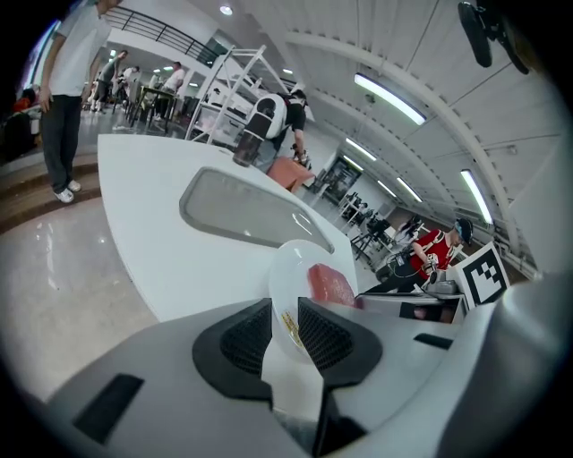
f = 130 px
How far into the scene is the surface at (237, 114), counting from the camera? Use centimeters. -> 142.8 cm
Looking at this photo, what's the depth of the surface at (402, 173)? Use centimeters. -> 336.7 cm
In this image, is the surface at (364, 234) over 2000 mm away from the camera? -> yes
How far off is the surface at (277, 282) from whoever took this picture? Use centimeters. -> 12.3 cm
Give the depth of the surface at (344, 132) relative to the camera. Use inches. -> 147.3 in
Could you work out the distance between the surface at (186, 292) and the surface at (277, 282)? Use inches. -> 3.5 in
